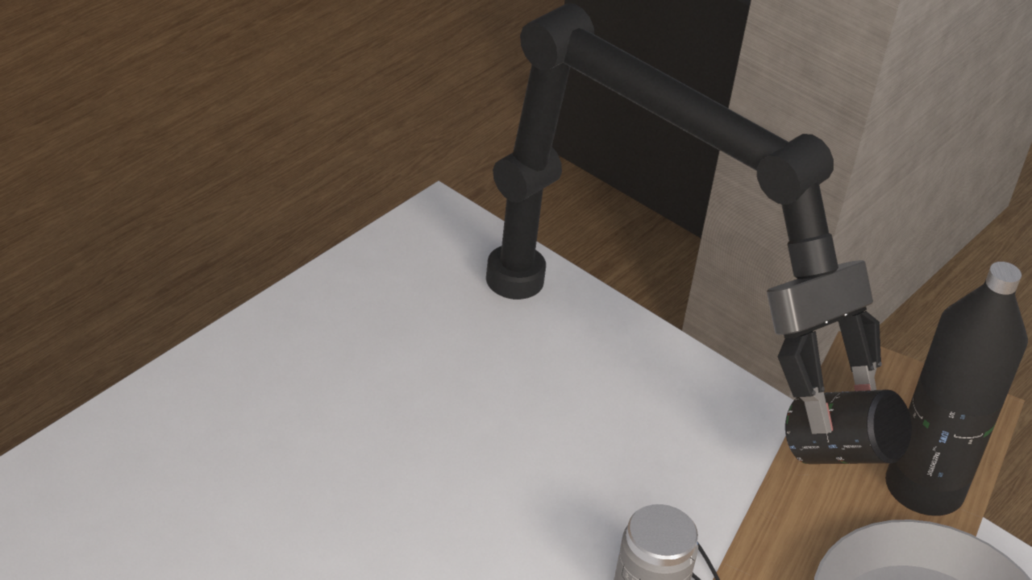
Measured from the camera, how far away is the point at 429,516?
172.2 centimetres

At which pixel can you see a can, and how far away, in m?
(855, 429), 1.655 m

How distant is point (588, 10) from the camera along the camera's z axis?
11.192 feet

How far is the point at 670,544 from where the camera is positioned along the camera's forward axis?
1.590 metres

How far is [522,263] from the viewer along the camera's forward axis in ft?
6.428

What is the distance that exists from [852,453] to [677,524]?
0.201m

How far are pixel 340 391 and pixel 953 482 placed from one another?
66.8 centimetres

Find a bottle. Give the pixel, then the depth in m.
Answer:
(960,395), 1.662 m

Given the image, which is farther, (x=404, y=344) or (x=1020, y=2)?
(x=1020, y=2)

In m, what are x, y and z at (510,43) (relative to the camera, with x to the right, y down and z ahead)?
(-0.013, -0.594, 4.004)

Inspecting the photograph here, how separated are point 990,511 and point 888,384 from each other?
1200 mm

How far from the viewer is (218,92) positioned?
375.7cm

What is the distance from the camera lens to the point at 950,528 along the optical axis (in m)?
1.709

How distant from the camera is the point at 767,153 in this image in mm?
1672

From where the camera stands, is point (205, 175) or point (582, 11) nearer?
point (582, 11)

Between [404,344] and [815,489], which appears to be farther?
[404,344]

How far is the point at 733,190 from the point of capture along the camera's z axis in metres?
2.960

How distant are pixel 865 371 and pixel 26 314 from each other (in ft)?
6.385

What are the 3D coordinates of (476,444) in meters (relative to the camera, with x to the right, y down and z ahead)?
(-0.043, 0.168, 1.804)
